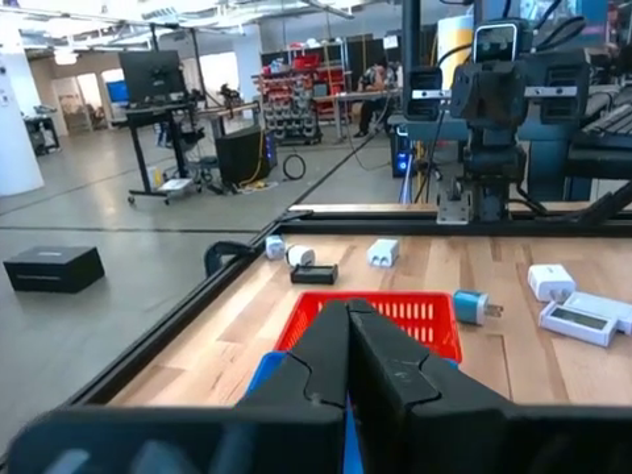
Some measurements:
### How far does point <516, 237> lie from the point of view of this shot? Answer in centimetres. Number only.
67

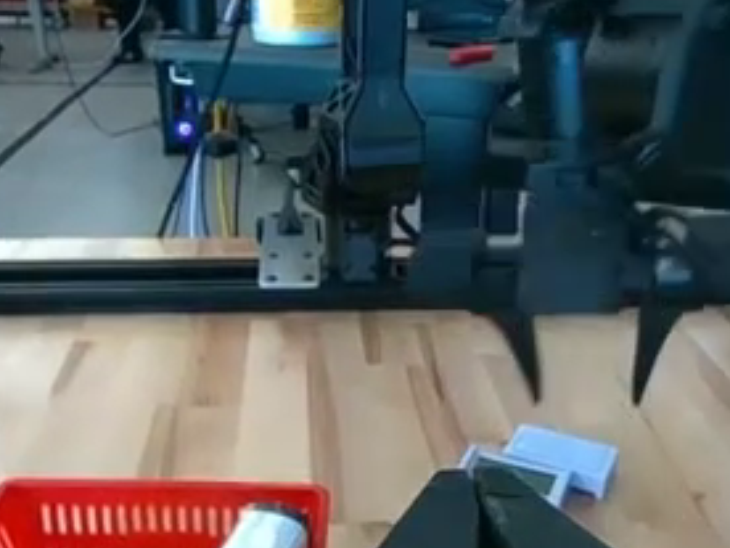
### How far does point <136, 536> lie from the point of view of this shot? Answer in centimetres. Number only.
39

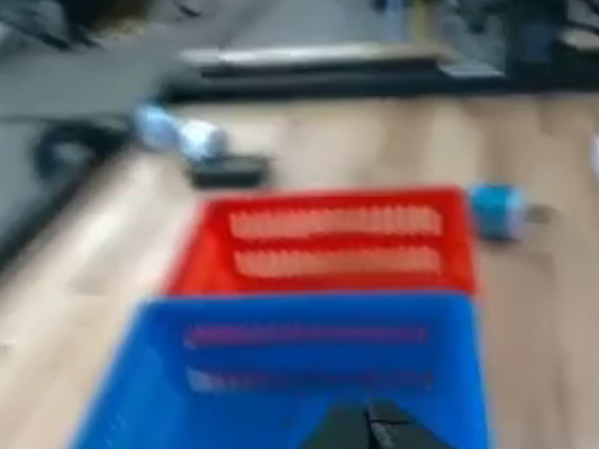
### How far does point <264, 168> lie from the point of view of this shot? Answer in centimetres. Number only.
58

